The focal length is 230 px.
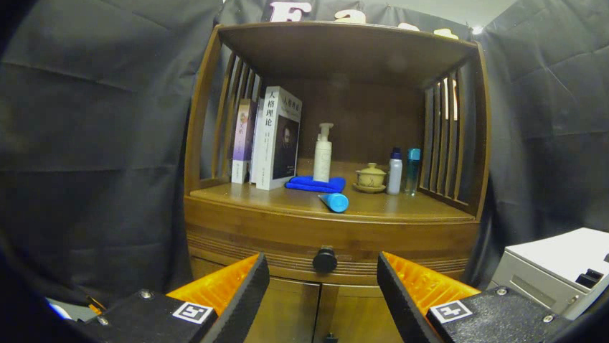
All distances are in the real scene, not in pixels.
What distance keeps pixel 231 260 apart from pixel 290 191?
0.233 metres

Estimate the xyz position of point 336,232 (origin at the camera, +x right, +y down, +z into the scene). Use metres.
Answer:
(0.048, 0.111, 0.355)

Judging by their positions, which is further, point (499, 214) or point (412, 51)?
point (499, 214)

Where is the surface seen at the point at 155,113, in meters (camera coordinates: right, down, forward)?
(-0.680, -0.282, 0.874)

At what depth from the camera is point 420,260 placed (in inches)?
13.32

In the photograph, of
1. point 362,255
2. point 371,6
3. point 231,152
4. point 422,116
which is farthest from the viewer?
point 371,6

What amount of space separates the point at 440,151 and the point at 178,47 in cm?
127.4

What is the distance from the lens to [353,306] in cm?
35.9

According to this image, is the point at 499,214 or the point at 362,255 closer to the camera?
the point at 362,255

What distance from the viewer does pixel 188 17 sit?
91.2cm

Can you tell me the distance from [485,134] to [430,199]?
0.251 m

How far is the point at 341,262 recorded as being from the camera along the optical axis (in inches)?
14.01

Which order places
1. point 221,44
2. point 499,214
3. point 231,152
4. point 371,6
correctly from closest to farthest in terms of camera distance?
point 221,44
point 231,152
point 499,214
point 371,6

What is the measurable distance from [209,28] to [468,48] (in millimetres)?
1357

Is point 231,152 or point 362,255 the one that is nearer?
point 362,255

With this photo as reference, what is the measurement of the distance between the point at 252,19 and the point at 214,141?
4.000ft

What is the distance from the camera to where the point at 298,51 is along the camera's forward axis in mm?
496

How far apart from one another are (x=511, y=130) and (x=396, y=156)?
89.6 centimetres

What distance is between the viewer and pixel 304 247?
36.4 cm

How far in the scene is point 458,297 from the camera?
7.4 centimetres

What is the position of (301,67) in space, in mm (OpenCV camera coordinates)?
(-13, -335, 601)

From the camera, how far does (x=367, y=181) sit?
1.940 ft

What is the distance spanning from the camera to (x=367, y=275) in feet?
1.151
